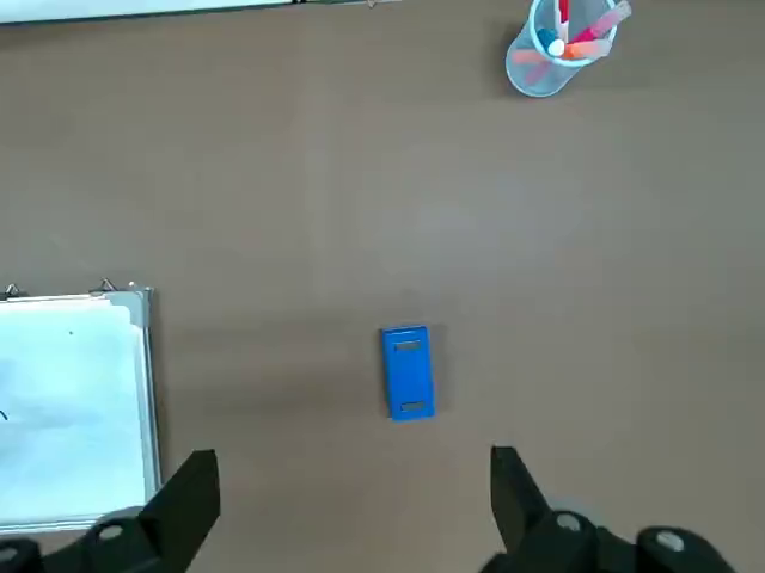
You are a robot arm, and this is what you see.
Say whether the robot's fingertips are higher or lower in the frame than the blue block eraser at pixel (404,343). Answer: lower
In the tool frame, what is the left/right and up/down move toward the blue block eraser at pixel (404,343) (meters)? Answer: right 0.031 meters; down 0.053 meters
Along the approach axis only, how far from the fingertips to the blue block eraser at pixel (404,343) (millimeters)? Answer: approx. 380 millimeters
